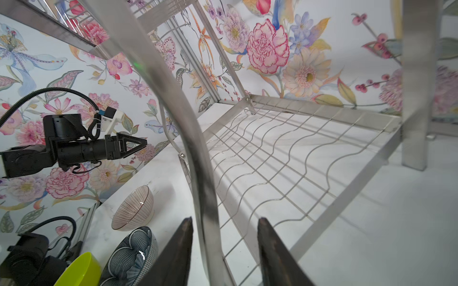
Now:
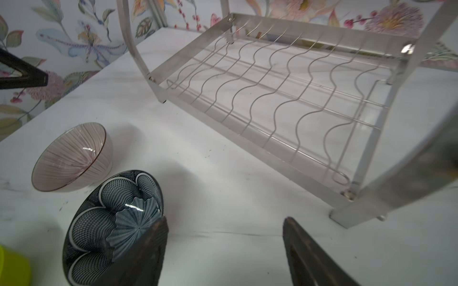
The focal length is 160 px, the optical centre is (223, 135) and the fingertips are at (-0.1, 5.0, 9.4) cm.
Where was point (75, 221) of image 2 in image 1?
[114, 253]
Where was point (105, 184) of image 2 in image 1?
[133, 232]
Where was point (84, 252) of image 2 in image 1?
[112, 276]
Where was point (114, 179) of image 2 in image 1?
[137, 230]
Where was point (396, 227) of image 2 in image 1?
out of view
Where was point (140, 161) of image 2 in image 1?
[165, 217]
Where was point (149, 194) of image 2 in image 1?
[153, 246]
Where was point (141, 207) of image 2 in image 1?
[145, 256]
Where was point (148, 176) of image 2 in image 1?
[150, 233]
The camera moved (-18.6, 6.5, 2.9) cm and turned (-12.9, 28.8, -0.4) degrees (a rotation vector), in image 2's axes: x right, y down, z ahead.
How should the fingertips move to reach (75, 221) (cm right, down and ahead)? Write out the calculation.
In image 1: (114, 253)
Lens distortion: small
Without the rotation = (114, 253) rotated by (12.9, -28.8, 0.4) degrees = (-39, 261)
Disparity in x = -39 - 75 = -114 px
Pixels from centre = -39 - 223 = -262 px
Depth = (focal length × move right - pixels from centre × move ahead) / disparity = (160 × (-18.6) - (-262) × 2.9) / (-114) = (-2976 - (-759.8)) / (-114) = -2216.2 / (-114) = 19.4 cm
Right of the camera ≈ -18.0 cm
Down from the camera ≈ 9.7 cm
From the fingertips = (right, down, depth) - fingertips = (-18.0, 9.7, 19.4) - (-0.1, 5.0, 9.4) = (-17.9, 4.7, 10.0) cm
Between the fingers? no
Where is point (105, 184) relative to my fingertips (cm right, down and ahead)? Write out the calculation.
In image 1: (133, 232)
Lens distortion: small
Without the rotation = (133, 232) rotated by (12.9, -28.8, 0.4) degrees = (-4, 226)
Disparity in x = -4 - 105 = -109 px
Pixels from centre = -4 - 223 = -227 px
Depth = (focal length × move right - pixels from centre × move ahead) / disparity = (160 × (-18.6) - (-227) × 2.9) / (-109) = (-2976 - (-658.3)) / (-109) = -2317.7 / (-109) = 21.3 cm
Right of the camera ≈ -15.7 cm
Down from the camera ≈ 6.2 cm
From the fingertips = (right, down, depth) - fingertips = (-15.7, 6.2, 21.3) - (-0.1, 5.0, 9.4) = (-15.6, 1.2, 11.9) cm
Between the fingers? no
